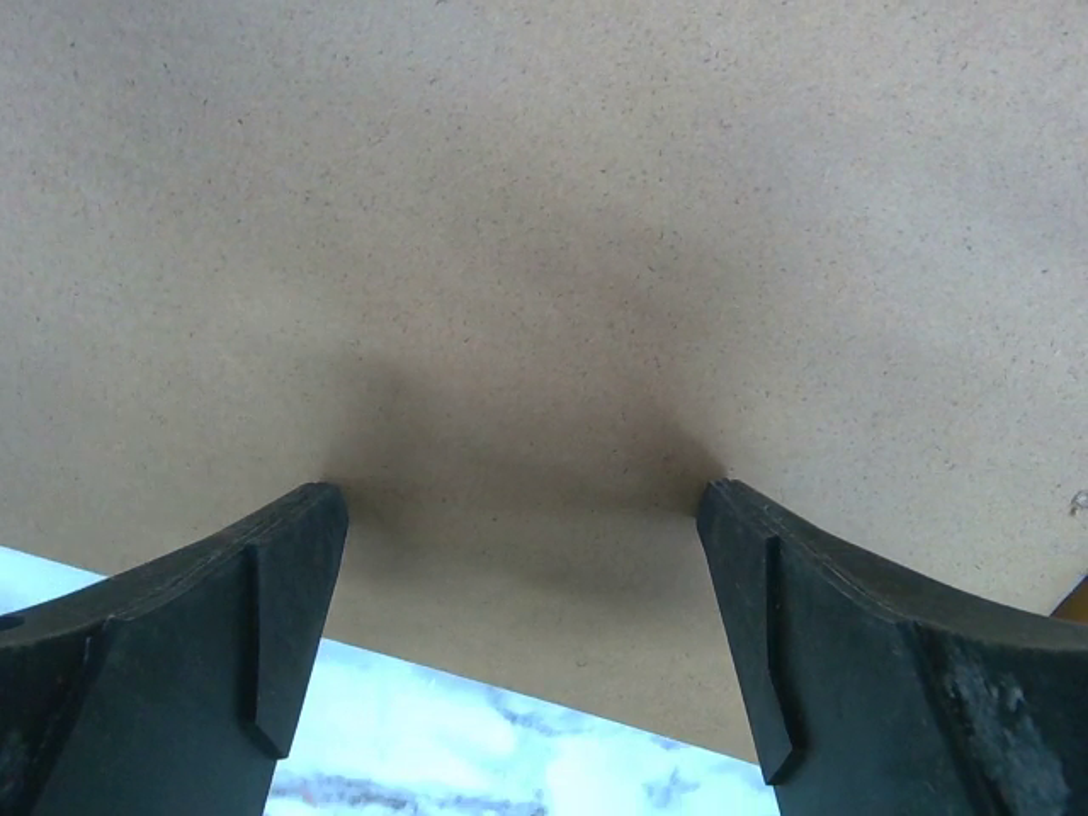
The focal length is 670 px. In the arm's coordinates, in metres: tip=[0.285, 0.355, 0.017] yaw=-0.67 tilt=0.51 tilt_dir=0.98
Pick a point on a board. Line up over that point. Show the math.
Board: pixel (544, 221)
Going straight down, the gripper lands at: (522, 495)
Error right in the image ≈ 0.006 m
Error up in the image ≈ 0.060 m
Image right, in the arm's axes = (cos(yaw), sin(yaw)) = (cos(-0.67), sin(-0.67)) = (0.784, -0.621)
Image up, in the arm's axes = (-sin(yaw), cos(yaw)) = (0.621, 0.784)
Move = error right × image right + error up × image up = 0.006 × (0.784, -0.621) + 0.060 × (0.621, 0.784) = (0.042, 0.043) m
Goal = tip + move = (0.285, 0.355) + (0.042, 0.043) = (0.327, 0.398) m
Distance to move = √(0.042² + 0.043²) = 0.060 m
Lined up to begin with (within 0.02 m)? 0.060 ≥ 0.02, so no
